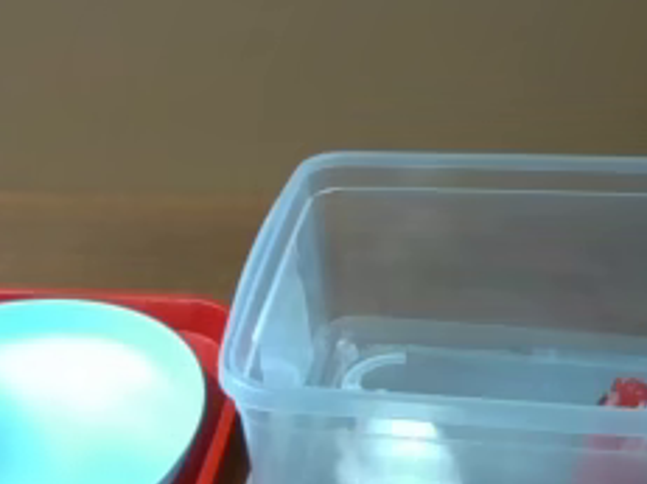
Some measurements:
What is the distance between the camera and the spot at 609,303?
42.8 centimetres.
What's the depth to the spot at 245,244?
56.2 centimetres.
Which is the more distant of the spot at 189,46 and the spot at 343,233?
The spot at 189,46.
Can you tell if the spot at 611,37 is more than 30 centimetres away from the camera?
Yep.
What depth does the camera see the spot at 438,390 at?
42.0 centimetres.
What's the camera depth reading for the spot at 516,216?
40.8 centimetres.
